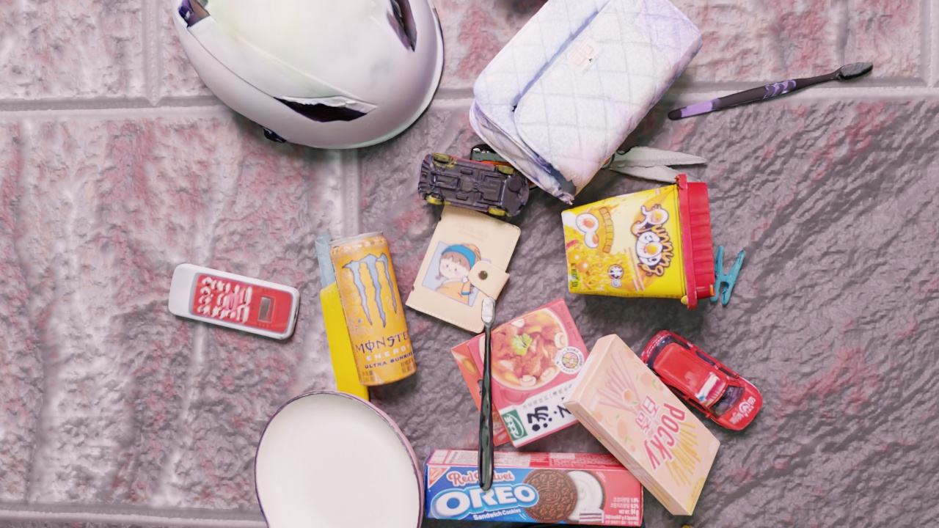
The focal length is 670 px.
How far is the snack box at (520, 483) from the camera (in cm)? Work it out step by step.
Opposite edges: (426, 483), (642, 491)
Real size ≈ 21.1 cm
Size in pixels = √((642 − 426)² + (491 − 483)²) = 216 px
Depth = focal length × real size ÷ size in pixels = 670 × 21.1 ÷ 216 = 65.4 cm
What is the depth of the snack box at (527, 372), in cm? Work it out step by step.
Opposite edges: (474, 402), (587, 350)
Real size ≈ 12.2 cm
Size in pixels = √((587 − 474)² + (402 − 350)²) = 124 px
Depth = focal length × real size ÷ size in pixels = 670 × 12.2 ÷ 124 = 65.9 cm
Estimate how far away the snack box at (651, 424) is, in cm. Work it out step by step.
Opposite edges: (583, 365), (704, 486)
Real size ≈ 15.8 cm
Size in pixels = √((704 − 583)² + (486 − 365)²) = 171 px
Depth = focal length × real size ÷ size in pixels = 670 × 15.8 ÷ 171 = 61.9 cm
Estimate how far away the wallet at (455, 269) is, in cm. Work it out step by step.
Opposite edges: (487, 214), (445, 321)
Real size ≈ 11.4 cm
Size in pixels = √((487 − 445)² + (321 − 214)²) = 115 px
Depth = focal length × real size ÷ size in pixels = 670 × 11.4 ÷ 115 = 66.4 cm
